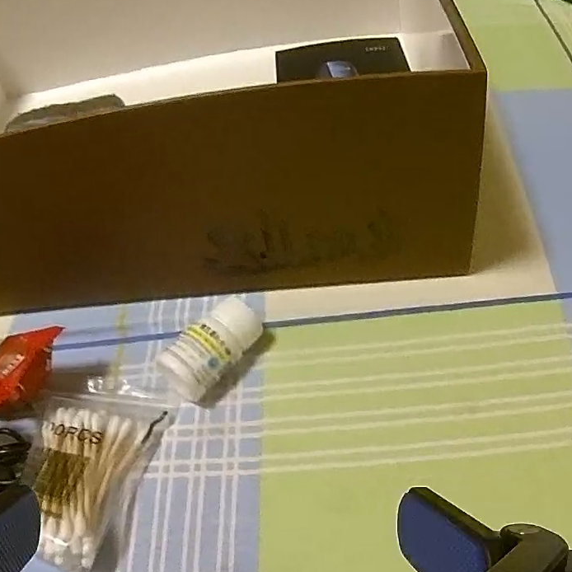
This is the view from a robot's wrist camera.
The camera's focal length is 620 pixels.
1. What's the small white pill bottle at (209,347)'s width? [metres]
0.028 metres
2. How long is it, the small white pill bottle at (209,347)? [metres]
0.051 metres
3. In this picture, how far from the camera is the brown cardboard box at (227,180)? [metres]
0.251 metres
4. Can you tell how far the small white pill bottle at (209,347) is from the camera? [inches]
10.9 inches
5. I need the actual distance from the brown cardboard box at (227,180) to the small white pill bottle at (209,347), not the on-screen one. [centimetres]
7.5 centimetres
